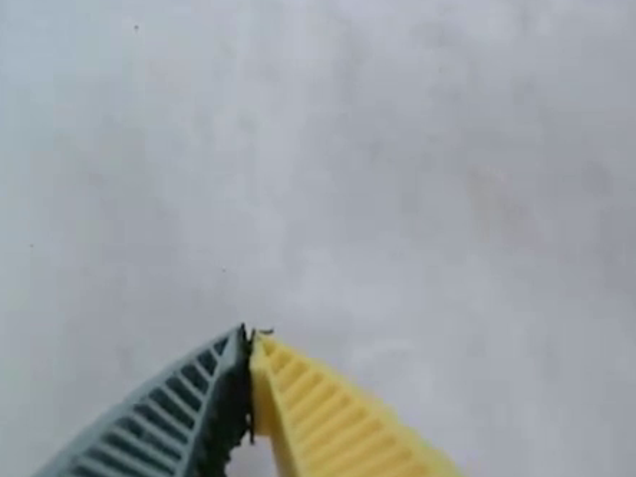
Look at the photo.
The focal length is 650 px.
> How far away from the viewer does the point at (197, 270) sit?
7.0 inches.
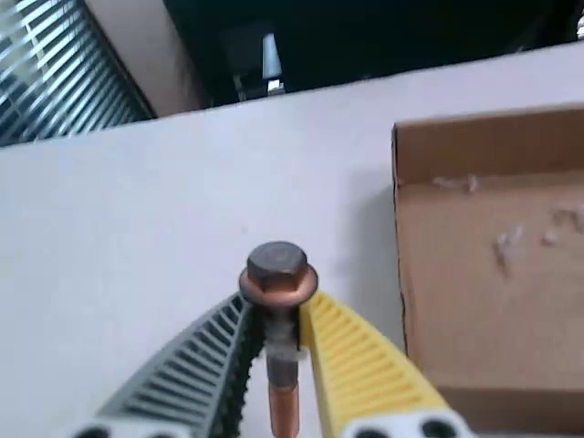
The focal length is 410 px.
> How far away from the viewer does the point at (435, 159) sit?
10.1 inches.
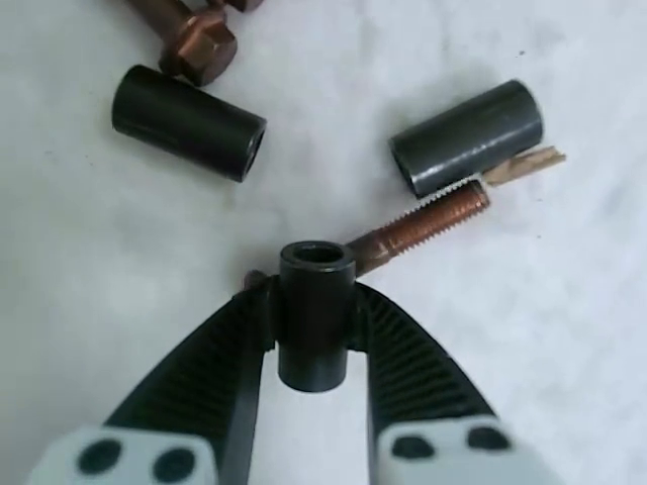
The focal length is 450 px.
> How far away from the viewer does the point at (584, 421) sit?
6.1 inches.
